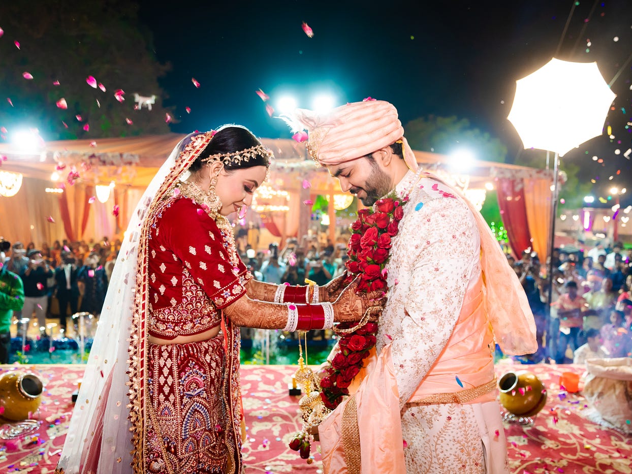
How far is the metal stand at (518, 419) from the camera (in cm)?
407.8
